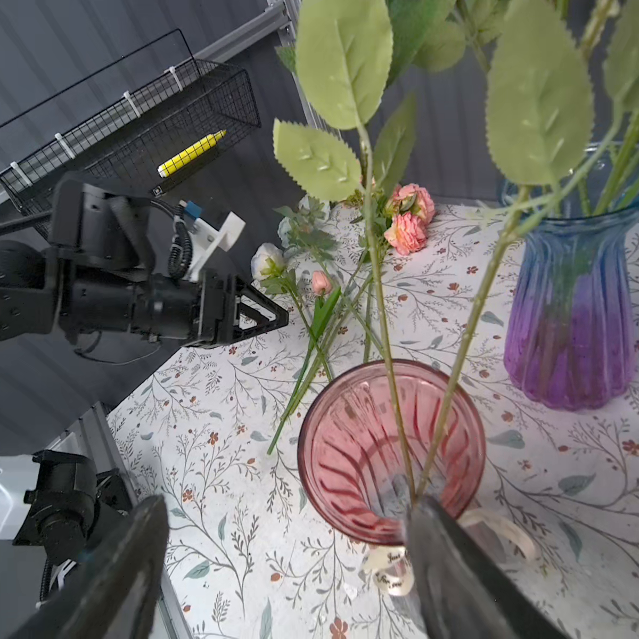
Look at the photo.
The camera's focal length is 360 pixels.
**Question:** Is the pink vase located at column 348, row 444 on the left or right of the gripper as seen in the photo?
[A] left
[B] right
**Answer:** [B]

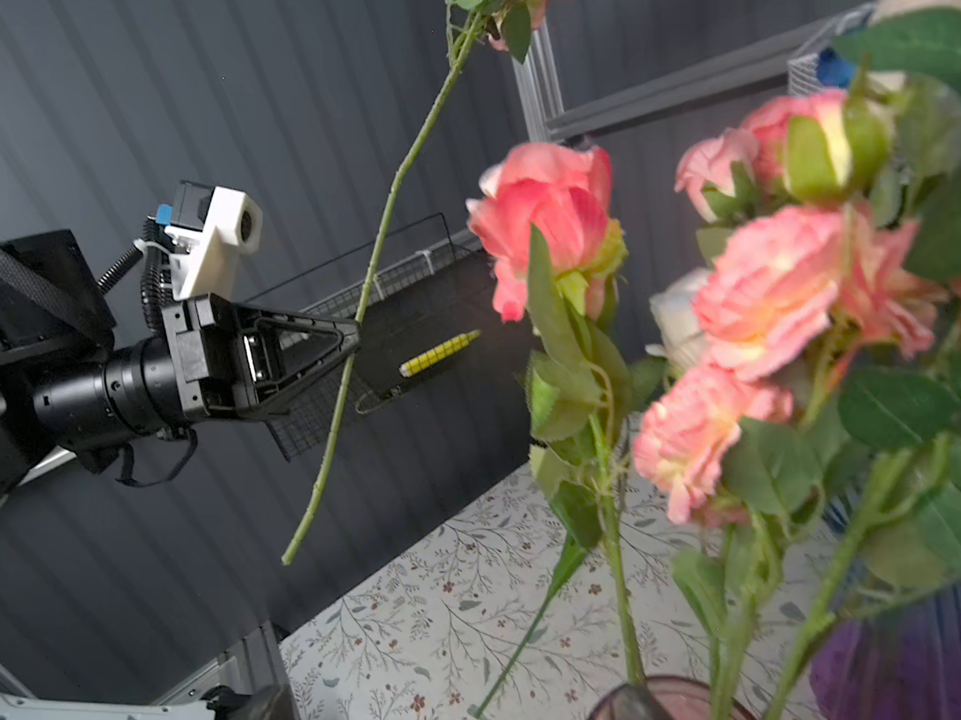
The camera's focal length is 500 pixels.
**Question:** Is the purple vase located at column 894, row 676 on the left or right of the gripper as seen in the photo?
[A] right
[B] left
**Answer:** [A]

